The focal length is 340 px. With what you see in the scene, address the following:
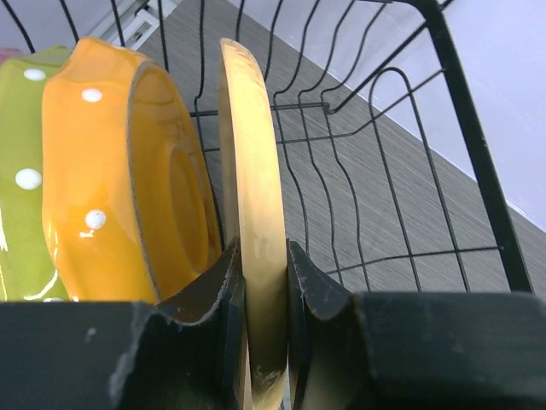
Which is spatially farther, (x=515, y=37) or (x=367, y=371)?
(x=515, y=37)

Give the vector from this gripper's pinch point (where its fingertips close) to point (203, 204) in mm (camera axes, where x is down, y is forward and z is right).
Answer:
(-20, 79, -45)

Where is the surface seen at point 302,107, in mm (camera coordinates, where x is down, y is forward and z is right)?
(-108, 362, 31)

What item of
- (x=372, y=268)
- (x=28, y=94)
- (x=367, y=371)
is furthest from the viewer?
(x=372, y=268)

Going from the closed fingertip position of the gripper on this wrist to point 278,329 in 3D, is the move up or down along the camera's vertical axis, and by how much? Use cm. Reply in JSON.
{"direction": "down", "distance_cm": 2.0}

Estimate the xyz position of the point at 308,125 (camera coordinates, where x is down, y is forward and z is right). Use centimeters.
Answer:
(-8.8, 36.3, 3.7)

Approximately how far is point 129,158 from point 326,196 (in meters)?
0.25

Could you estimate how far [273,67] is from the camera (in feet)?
1.20

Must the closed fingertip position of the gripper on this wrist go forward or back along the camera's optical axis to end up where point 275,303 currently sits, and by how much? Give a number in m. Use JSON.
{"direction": "back", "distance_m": 0.046}

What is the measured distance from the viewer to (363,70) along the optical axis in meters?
0.36

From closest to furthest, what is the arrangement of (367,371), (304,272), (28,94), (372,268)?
(367,371) < (304,272) < (28,94) < (372,268)

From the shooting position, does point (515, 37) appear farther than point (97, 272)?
Yes

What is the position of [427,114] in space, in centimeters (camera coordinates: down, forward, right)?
(-10.1, 36.7, 17.0)

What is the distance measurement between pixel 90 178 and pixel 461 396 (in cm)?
11.9

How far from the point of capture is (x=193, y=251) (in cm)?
19.2

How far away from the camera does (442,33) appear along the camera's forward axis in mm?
237

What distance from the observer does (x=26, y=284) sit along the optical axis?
0.359ft

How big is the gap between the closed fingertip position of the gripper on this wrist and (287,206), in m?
0.19

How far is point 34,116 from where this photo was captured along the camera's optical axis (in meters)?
0.12

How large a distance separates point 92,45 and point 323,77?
273 mm

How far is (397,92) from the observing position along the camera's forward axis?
36.2 centimetres

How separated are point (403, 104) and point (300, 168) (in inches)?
5.55

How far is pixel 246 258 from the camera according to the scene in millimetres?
103

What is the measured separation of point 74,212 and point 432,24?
263 millimetres

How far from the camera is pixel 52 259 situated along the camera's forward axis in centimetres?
10.9

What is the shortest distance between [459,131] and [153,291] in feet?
1.19

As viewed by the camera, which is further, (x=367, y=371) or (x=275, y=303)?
(x=275, y=303)
